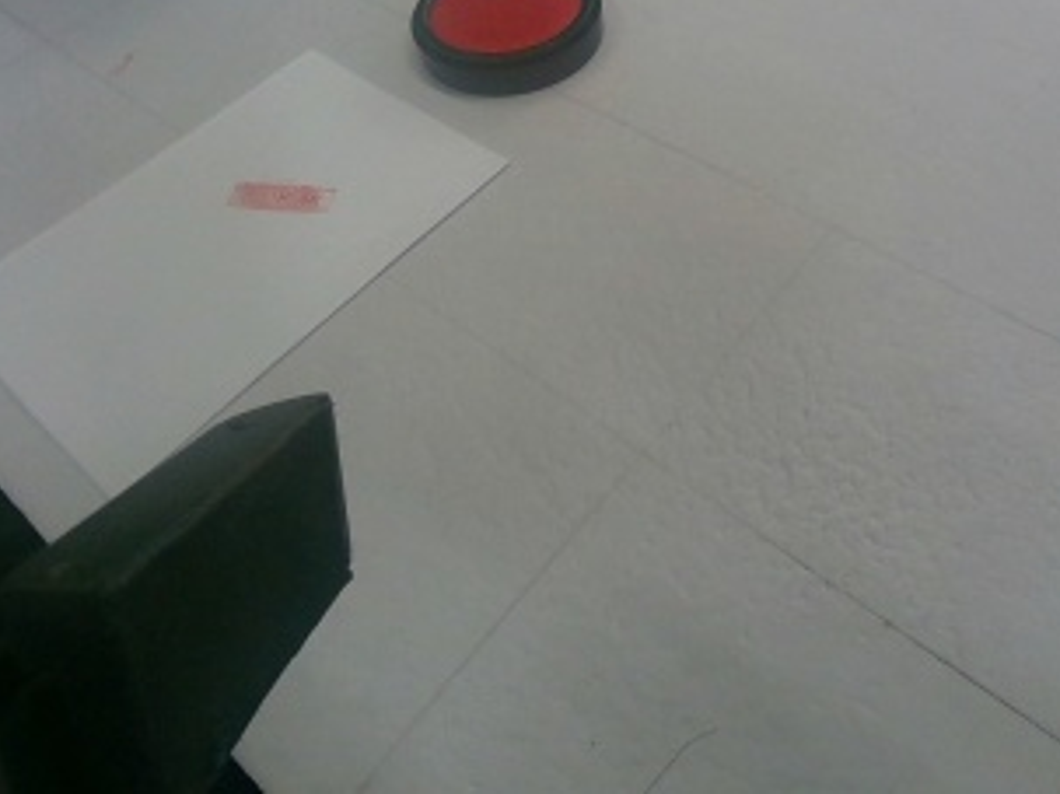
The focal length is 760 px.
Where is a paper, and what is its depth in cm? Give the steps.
Location: (134, 316)
Edge pixels: (25, 404), (383, 96)
Apparent size = √((383 - 25)² + (404 - 96)²) = 472 px
Actual size ≈ 14.5 cm
Distance = focal length × actual size / apparent size = 760 × 14.5 / 472 = 23.3 cm
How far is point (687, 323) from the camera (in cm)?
21.1
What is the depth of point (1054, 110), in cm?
24.7
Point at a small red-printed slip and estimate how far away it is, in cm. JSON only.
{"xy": [292, 197], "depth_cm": 24.5}
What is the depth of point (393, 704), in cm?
16.3
